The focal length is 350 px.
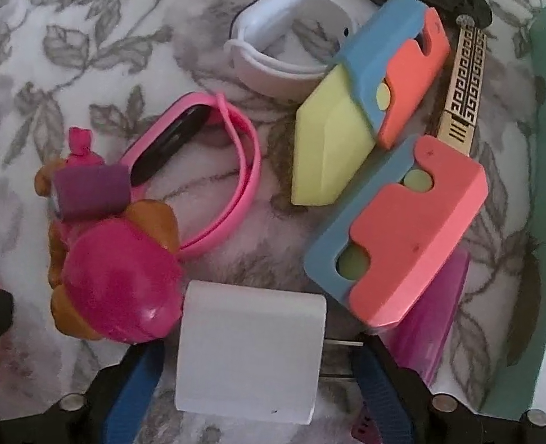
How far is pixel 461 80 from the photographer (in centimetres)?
12.5

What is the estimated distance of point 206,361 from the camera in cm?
9.3

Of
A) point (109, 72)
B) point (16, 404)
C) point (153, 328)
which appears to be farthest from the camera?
point (109, 72)

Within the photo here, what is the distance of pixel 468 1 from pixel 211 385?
21.3cm

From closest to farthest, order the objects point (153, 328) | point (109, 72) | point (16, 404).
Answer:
point (153, 328), point (16, 404), point (109, 72)

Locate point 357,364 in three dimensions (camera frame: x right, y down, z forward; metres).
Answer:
(0.029, 0.047, 0.106)

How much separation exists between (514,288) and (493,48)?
0.447 feet

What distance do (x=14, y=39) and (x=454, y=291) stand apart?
0.290m

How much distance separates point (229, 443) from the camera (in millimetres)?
111

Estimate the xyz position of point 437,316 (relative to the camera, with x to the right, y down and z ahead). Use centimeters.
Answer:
(6.0, 3.3, 11.2)

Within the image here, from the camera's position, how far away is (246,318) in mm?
96

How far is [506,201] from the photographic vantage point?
133 millimetres

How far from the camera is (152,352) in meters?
0.099

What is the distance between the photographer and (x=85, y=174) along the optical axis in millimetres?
92

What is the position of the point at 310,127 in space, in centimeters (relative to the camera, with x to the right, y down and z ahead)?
(1.2, -3.1, 11.1)

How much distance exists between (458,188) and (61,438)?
134 millimetres

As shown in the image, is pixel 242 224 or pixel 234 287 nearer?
pixel 234 287

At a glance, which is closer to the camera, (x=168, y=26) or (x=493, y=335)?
(x=493, y=335)

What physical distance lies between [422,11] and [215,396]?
0.164 meters

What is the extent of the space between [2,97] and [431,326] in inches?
9.77

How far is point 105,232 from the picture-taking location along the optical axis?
8.5 centimetres

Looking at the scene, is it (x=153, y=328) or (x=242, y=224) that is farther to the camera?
(x=242, y=224)

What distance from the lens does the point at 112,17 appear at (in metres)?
0.160
